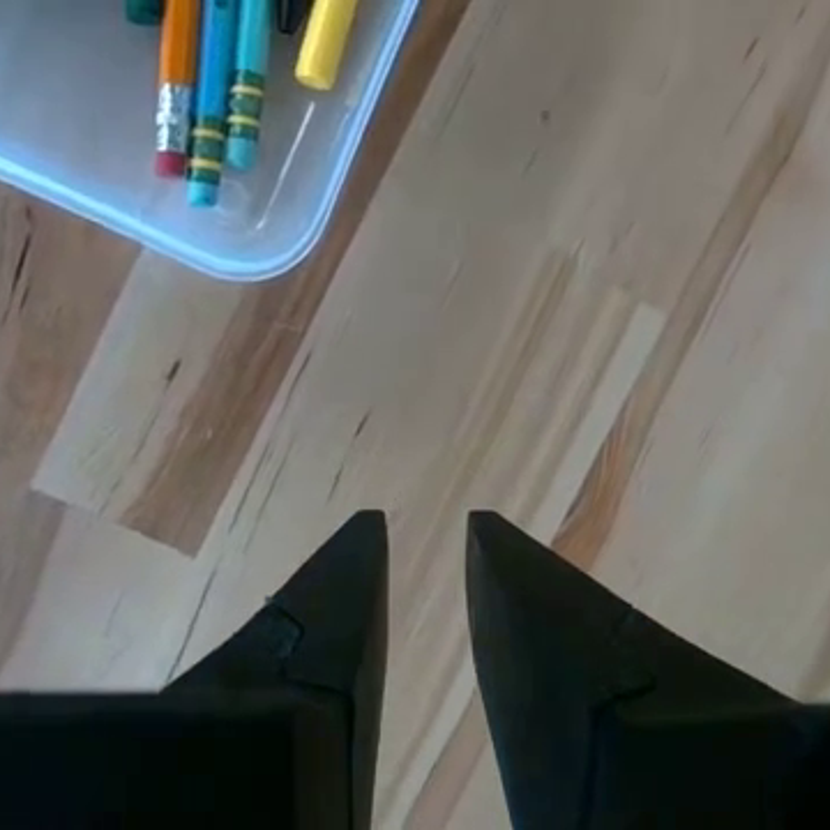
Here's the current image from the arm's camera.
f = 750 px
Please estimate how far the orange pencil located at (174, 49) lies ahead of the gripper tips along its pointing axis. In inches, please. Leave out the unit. 3.3
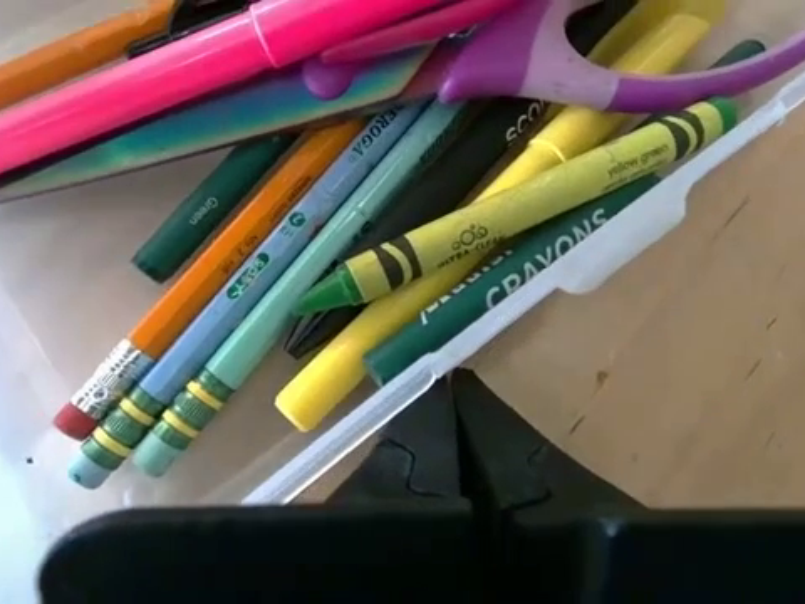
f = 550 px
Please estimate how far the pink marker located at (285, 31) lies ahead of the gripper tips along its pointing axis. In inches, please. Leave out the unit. 0.3
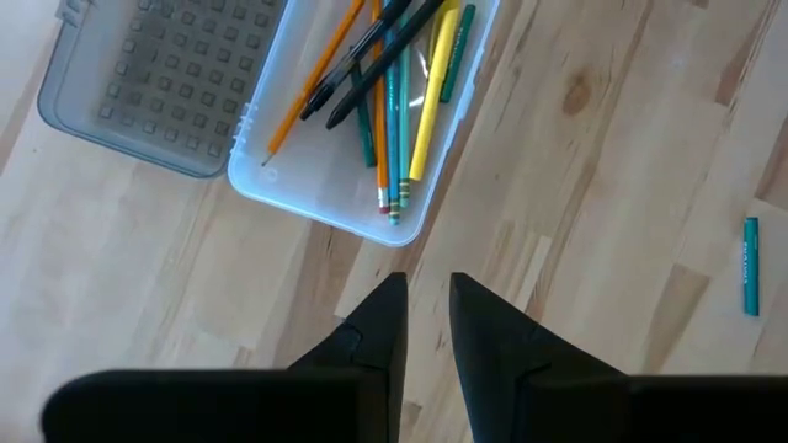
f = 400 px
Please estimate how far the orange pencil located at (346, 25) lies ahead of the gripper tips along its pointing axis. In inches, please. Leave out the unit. 8.9
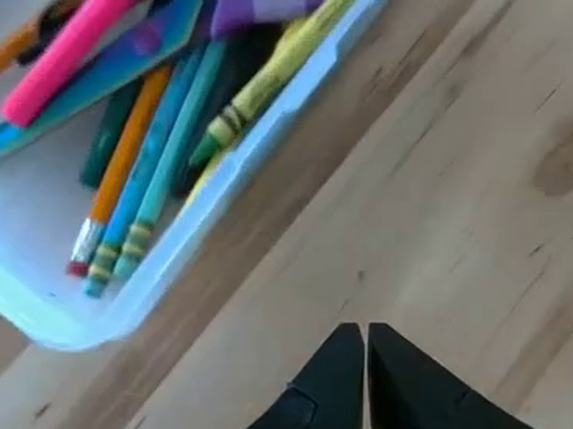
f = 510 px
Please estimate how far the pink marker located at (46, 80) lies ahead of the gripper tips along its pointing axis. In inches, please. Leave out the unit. 3.3
